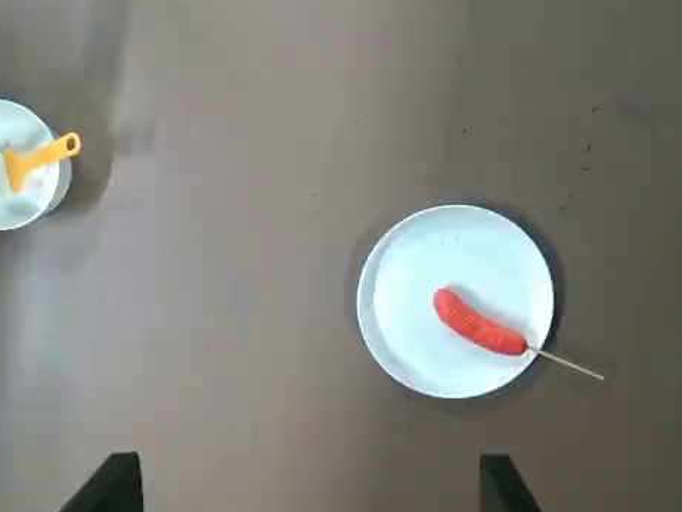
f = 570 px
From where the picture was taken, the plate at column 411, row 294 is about 21.7 inches away.
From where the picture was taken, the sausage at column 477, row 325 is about 20.7 inches away.
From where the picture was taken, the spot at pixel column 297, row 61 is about 21.4 inches away.
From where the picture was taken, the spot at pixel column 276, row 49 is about 21.4 inches away.
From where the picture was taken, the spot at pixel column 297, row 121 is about 21.5 inches away.
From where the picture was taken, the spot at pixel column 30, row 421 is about 23.1 inches away.
